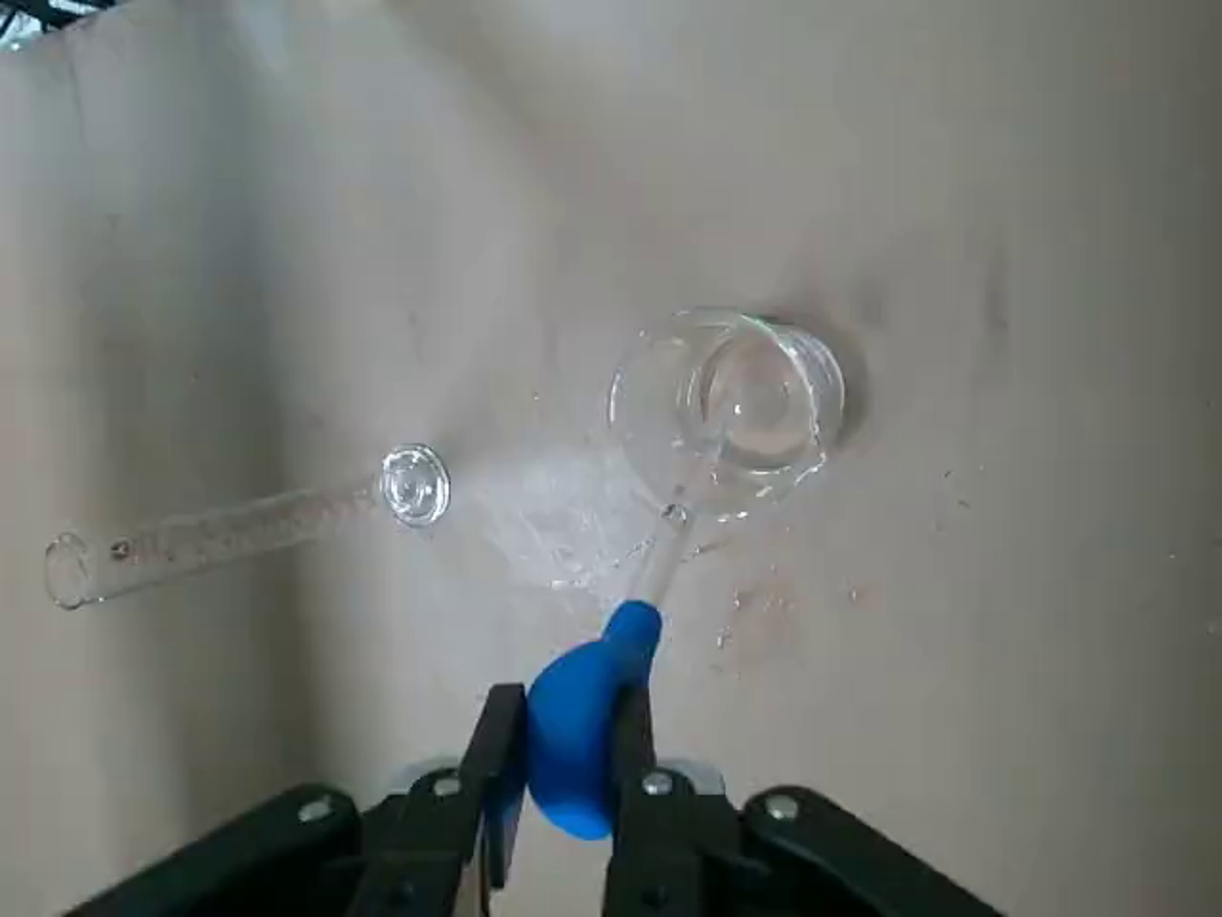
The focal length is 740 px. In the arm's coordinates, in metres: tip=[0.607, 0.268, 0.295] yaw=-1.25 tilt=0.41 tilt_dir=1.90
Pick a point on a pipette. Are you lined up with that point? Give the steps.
Pipette: pixel (579, 726)
Going straight down, the gripper lands at: (803, 500)
Gap right in the picture: about 0.009 m (measured in the arm's xy plane; from this camera angle, the point appears left of the landing spot)
Gap up in the picture: about 0.008 m (measured in the arm's xy plane; from this camera angle, the point appears below the landing spot)
Picture right, in the arm's axes = (cos(yaw), sin(yaw)) = (cos(-1.25), sin(-1.25)) = (0.315, -0.949)
Picture up, in the arm's axes = (-sin(yaw), cos(yaw)) = (0.949, 0.315)
Move = gap right * picture right + gap up * picture up = 0.009 * (0.315, -0.949) + 0.008 * (0.949, 0.315) = (0.010, -0.006) m
New position = tip + move = (0.607, 0.268) + (0.010, -0.006) = (0.617, 0.262) m
Length of the move = sqrt(0.010^2 + (-0.006)^2) = 0.012 m
Lined up (within 0.02 m)? 0.012 < 0.02, so yes
